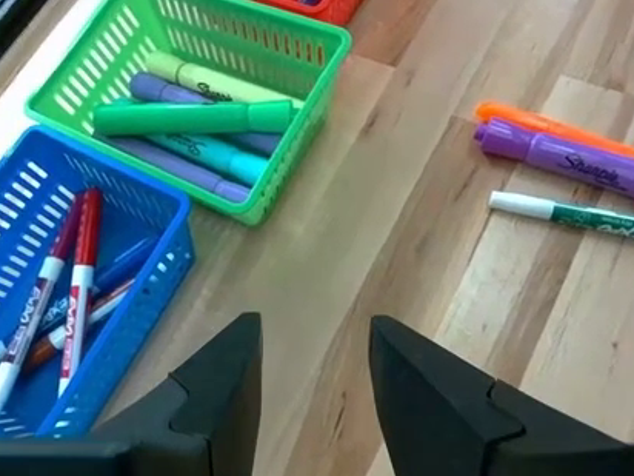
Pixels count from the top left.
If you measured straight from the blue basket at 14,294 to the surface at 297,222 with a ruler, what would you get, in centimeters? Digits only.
17.0

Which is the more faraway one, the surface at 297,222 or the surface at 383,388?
surface at 297,222

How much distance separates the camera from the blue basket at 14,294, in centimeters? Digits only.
27.5

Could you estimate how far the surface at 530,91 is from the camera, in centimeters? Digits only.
30.1

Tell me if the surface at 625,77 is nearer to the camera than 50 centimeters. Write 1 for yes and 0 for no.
1

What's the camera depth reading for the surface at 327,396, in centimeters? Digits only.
24.6

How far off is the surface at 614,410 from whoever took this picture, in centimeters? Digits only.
23.2

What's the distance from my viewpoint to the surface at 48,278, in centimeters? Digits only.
26.3

